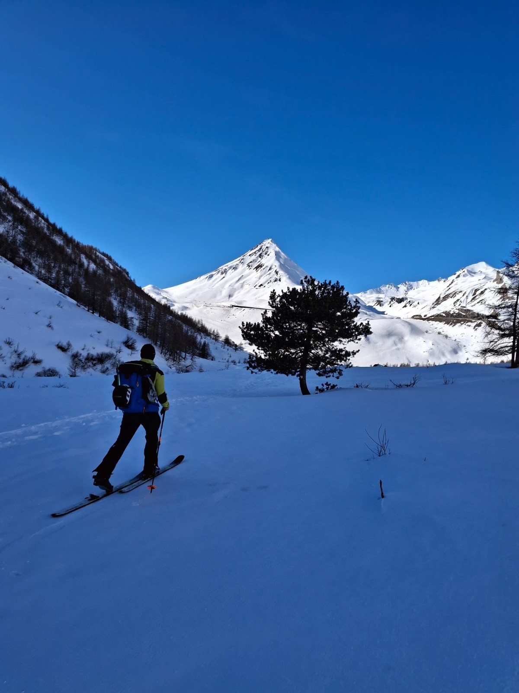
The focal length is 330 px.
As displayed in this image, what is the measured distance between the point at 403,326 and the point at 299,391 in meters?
72.0

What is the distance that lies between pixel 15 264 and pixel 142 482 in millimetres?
39705

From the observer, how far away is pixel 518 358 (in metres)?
18.9

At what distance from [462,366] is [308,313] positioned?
471 inches

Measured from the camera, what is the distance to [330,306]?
40.7 ft

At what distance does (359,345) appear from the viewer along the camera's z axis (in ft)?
219

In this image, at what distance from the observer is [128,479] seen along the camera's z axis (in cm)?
481

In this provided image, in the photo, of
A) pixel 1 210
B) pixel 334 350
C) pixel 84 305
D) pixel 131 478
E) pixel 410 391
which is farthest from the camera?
pixel 1 210

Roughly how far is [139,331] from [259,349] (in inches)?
1139

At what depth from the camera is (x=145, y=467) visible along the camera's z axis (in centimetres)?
458

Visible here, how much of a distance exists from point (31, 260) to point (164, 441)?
41199 mm

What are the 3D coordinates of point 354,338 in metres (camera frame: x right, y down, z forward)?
(3.70, -0.30, 12.84)

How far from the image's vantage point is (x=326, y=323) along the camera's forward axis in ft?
41.6

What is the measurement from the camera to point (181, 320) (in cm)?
5694

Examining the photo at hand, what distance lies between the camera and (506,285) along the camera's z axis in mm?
20672

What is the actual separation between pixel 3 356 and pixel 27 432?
17.2 metres

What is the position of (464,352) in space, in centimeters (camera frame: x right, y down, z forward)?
(3770, 115, 6062)

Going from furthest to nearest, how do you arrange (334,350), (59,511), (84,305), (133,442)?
(84,305), (334,350), (133,442), (59,511)

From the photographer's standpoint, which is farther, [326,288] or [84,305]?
[84,305]

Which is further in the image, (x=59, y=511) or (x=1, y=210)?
(x=1, y=210)

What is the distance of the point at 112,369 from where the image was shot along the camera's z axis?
26.2 meters

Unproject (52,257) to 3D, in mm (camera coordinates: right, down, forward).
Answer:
(-25829, -11170, 41188)
